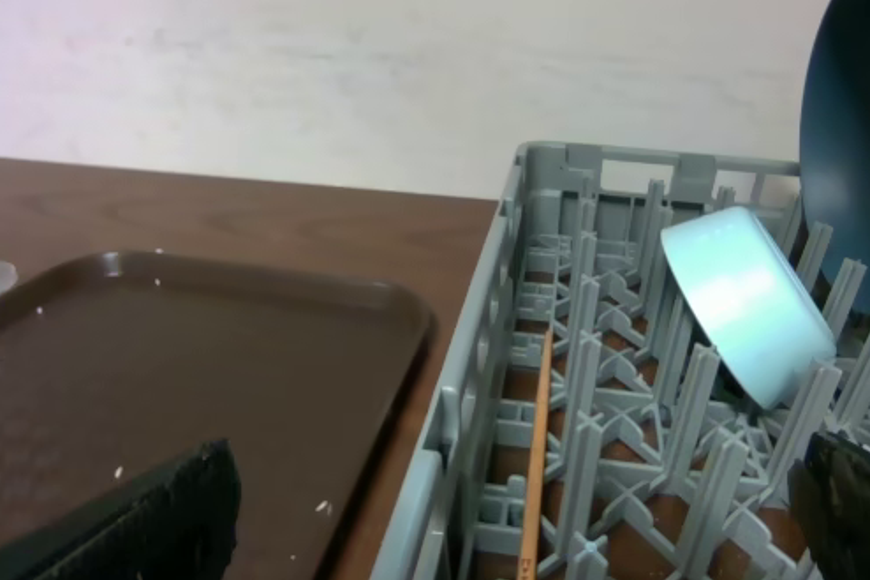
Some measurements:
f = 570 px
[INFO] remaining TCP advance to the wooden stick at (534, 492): 5.2 in
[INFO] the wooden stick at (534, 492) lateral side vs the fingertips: Right
